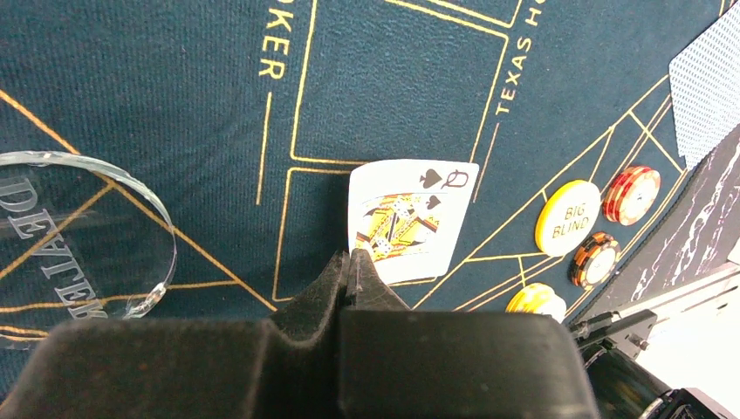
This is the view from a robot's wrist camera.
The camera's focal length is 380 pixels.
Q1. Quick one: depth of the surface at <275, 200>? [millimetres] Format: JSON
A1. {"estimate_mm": 142}

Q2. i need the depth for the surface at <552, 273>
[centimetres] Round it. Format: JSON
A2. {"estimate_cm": 26}

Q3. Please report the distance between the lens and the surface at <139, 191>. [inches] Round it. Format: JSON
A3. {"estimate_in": 5}

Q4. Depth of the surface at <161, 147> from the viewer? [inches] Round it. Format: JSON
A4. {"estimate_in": 5}

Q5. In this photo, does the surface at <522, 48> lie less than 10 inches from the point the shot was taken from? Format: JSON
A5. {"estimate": true}

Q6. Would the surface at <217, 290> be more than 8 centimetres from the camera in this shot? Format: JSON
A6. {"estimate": true}

